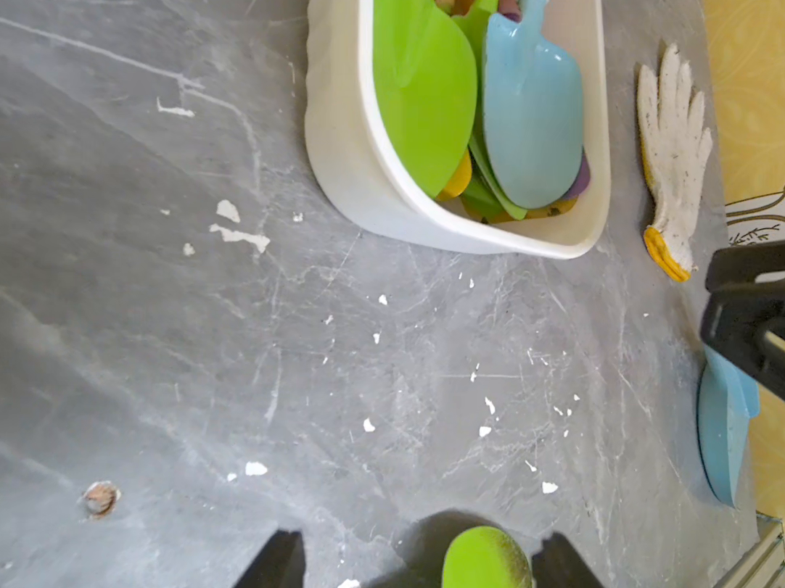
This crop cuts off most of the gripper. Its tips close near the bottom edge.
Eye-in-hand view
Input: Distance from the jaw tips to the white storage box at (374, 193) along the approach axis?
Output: 11.6 cm
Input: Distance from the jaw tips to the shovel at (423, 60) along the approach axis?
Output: 17.5 cm
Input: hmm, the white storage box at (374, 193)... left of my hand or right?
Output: left
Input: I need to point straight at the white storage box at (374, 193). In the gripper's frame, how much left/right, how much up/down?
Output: left 1.3 cm, up 3.4 cm
